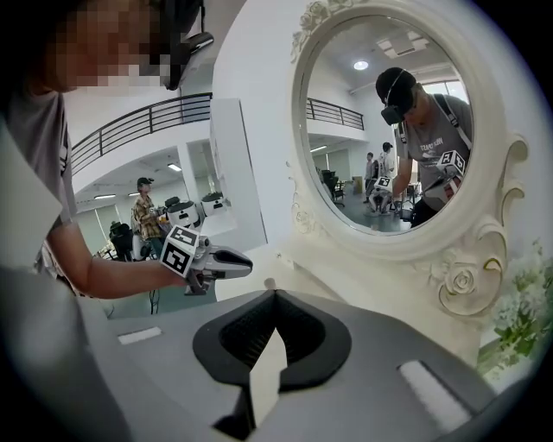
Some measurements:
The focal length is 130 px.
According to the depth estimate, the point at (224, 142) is 963 millimeters from the camera.
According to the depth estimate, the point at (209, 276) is 249 millimeters from the camera.
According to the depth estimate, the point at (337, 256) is 377 millimeters from the camera.
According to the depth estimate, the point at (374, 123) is 194 millimeters from the camera.
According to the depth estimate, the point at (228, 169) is 1042 millimeters from the camera.
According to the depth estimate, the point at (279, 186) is 679 millimeters from the camera.
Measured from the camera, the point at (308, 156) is 391 millimeters away.
